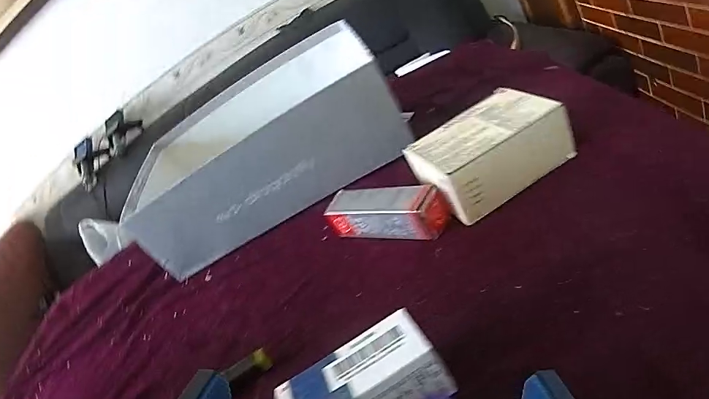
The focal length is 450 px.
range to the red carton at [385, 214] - 12.2 inches.
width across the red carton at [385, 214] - 1.4 inches.
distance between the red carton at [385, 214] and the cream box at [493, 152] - 3.3 inches.
